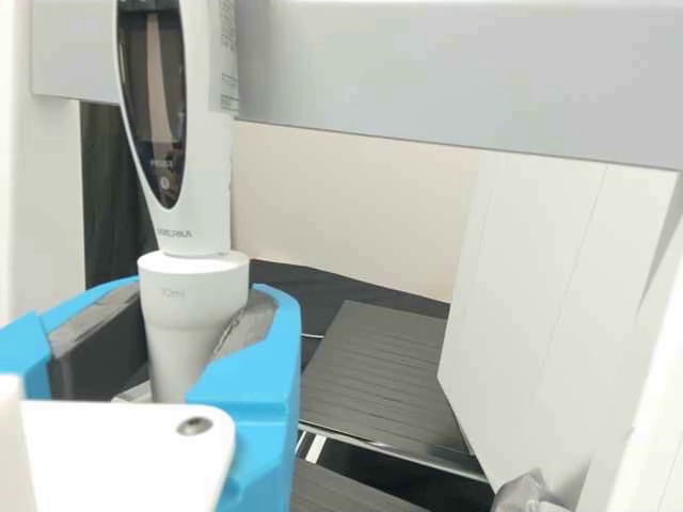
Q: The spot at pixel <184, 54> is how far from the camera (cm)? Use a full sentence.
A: The picture puts the spot at pixel <184, 54> at a depth of 9.6 centimetres.
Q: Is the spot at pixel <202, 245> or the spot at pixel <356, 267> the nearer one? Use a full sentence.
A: Between the spot at pixel <202, 245> and the spot at pixel <356, 267>, the one closer to the camera is the spot at pixel <202, 245>.
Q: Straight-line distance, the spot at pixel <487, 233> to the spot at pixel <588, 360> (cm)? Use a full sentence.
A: The actual distance between the spot at pixel <487, 233> and the spot at pixel <588, 360> is close to 15.6 centimetres.
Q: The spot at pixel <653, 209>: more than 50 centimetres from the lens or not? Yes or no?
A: No.
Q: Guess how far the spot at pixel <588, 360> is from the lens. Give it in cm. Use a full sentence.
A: The camera is separated from the spot at pixel <588, 360> by 26.8 centimetres.
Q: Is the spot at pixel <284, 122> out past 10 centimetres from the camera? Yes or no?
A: Yes.
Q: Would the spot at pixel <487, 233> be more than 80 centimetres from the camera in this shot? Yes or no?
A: No.
